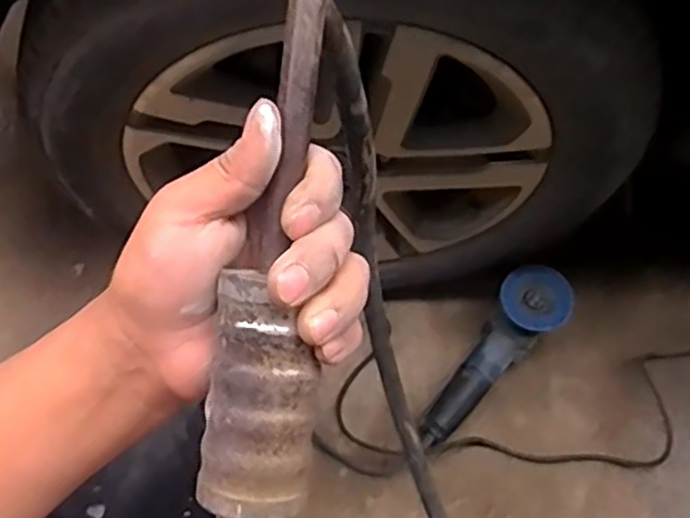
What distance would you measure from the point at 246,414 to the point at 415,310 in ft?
2.977

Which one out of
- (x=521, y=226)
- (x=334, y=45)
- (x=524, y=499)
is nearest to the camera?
(x=334, y=45)

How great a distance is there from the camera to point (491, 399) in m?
1.132

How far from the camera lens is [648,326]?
4.016 feet

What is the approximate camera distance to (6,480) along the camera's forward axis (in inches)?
13.33

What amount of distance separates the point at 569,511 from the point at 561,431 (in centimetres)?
11.7

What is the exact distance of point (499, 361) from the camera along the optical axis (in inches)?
43.19

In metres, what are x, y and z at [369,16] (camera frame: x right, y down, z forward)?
(0.021, -0.208, 0.618)

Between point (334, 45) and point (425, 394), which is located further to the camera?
point (425, 394)

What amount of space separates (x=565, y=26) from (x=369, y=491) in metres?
0.708

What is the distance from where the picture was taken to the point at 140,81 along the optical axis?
2.275 ft

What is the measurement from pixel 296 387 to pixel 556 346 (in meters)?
0.971

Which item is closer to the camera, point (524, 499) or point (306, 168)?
point (306, 168)

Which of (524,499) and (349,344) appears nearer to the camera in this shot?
(349,344)

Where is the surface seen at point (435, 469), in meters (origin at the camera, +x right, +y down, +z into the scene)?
(0.132, 0.309, 1.066)

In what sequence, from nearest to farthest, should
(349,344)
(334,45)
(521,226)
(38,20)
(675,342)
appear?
(349,344) → (334,45) → (38,20) → (521,226) → (675,342)

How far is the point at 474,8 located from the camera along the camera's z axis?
626 millimetres

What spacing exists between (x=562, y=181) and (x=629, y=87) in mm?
155

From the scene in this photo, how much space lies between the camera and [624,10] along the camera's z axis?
66.0 cm

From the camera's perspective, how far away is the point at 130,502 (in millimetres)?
517

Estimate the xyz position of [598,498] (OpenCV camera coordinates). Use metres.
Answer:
(0.382, 0.363, 1.109)

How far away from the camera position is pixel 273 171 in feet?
1.005

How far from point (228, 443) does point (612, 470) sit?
3.238 ft
